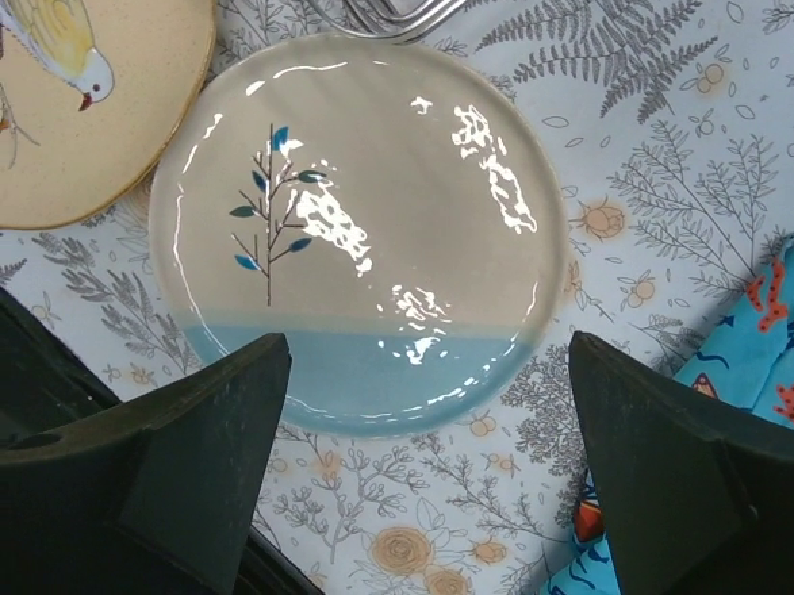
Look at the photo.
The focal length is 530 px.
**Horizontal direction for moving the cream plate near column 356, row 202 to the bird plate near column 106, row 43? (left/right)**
left

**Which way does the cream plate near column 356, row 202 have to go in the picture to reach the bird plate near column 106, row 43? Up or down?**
up

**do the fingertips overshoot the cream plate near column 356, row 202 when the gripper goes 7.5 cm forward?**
no

